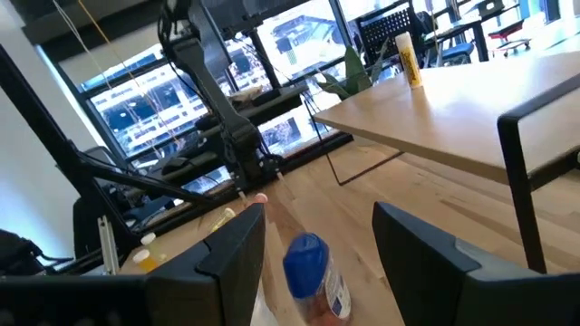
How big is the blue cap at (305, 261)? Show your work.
Actual span ≈ 5.4 cm
Edges: (292, 293), (317, 237)
Span in the image = √((317 - 292)² + (293 - 237)²) = 61 px
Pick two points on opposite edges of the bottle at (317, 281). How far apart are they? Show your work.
Actual span ≈ 4.9 cm
Edges: (292, 293), (338, 272)
Span in the image = √((338 - 292)² + (293 - 272)²) = 51 px
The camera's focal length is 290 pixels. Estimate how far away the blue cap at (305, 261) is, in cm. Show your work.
Distance = focal length · actual span / span in the image = 290 · 5.4 / 61 = 25.7 cm
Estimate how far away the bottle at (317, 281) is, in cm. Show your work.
Distance = focal length · actual span / span in the image = 290 · 4.9 / 51 = 27.9 cm
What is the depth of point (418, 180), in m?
0.47
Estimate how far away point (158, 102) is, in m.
2.92
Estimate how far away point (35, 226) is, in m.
2.08
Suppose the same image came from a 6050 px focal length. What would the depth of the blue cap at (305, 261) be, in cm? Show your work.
Distance = focal length · actual span / span in the image = 6050 · 5.4 / 61 = 535.6 cm
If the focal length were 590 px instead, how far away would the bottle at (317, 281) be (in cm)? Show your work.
Distance = focal length · actual span / span in the image = 590 · 4.9 / 51 = 56.7 cm
